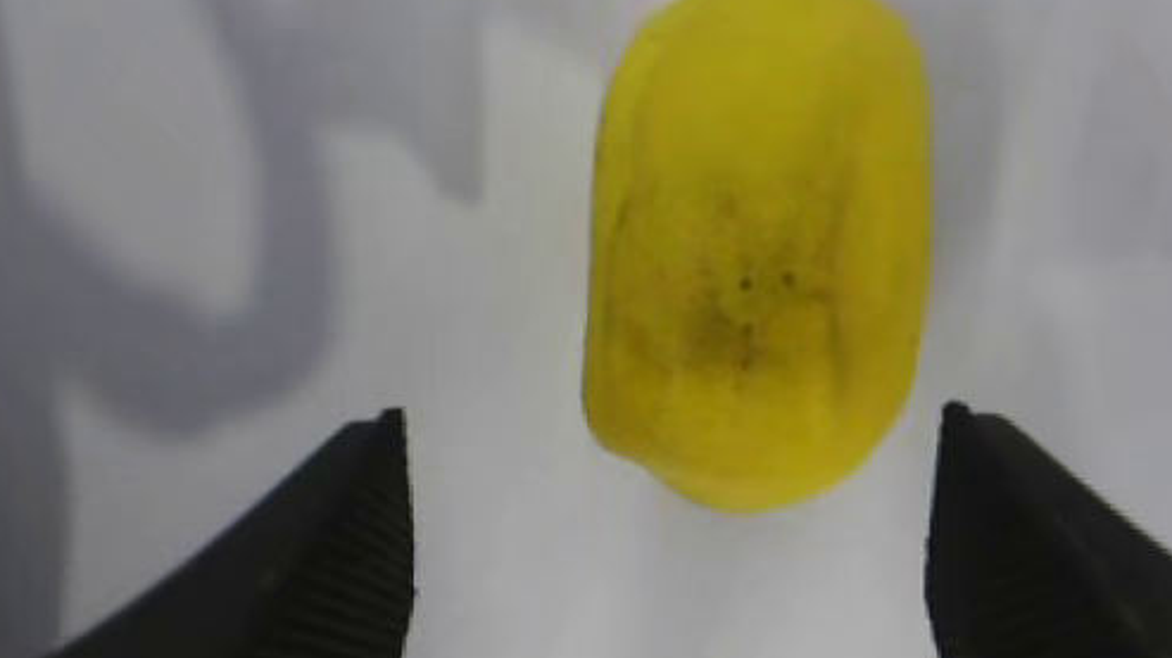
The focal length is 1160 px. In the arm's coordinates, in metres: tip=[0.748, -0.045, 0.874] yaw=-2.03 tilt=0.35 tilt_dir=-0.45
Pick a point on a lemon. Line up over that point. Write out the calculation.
Lemon: pixel (761, 233)
Going straight down, the gripper lands at: (665, 459)
Gap right in the image ≈ 0.011 m
Gap up in the image ≈ 0.027 m
Image right, in the arm's axes = (cos(yaw), sin(yaw)) = (cos(-2.03), sin(-2.03)) = (-0.443, -0.896)
Image up, in the arm's axes = (-sin(yaw), cos(yaw)) = (0.896, -0.443)
Move = gap right × image right + gap up × image up = 0.011 × (-0.443, -0.896) + 0.027 × (0.896, -0.443) = (0.019, -0.022) m
New position = tip + move = (0.748, -0.045) + (0.019, -0.022) = (0.767, -0.067) m
Distance to move = √(0.019² + (-0.022)²) = 0.029 m
Lined up to begin with (within 0.02 m)? 0.029 ≥ 0.02, so no
